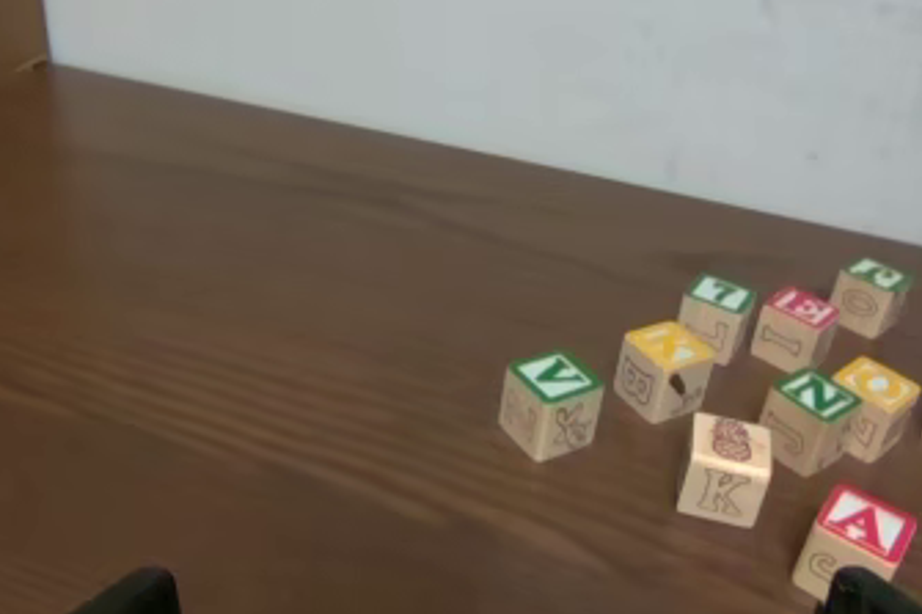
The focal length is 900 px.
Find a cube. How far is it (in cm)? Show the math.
Location: (722, 491)
Edge pixels: (716, 521), (738, 422)
Span in the image = sqrt((738 - 716)^2 + (521 - 422)^2) = 101 px
Actual span: about 3.9 cm
Distance from the camera = focal length * actual span / span in the image = 900 * 3.9 / 101 = 34.8 cm
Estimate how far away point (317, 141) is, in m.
0.628
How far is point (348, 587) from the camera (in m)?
0.302
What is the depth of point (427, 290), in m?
0.473
